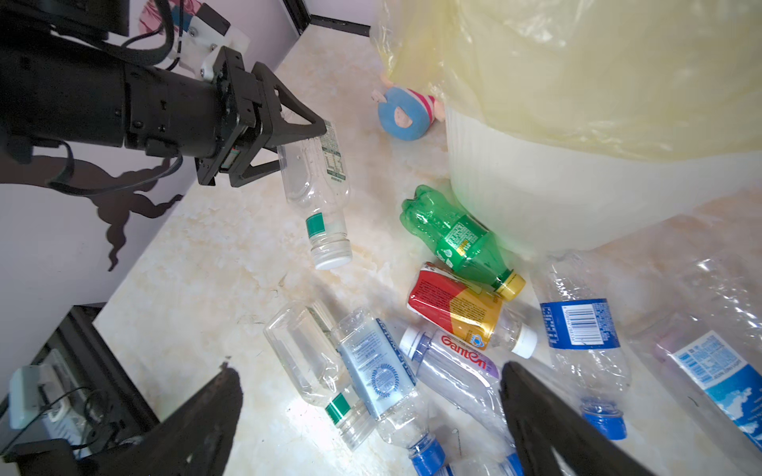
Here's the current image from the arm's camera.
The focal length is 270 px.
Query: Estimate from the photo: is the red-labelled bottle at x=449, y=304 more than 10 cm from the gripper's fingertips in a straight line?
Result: yes
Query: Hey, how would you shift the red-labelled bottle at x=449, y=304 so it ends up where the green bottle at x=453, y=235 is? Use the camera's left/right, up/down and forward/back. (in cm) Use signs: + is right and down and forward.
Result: [1.1, -6.8, 2.1]
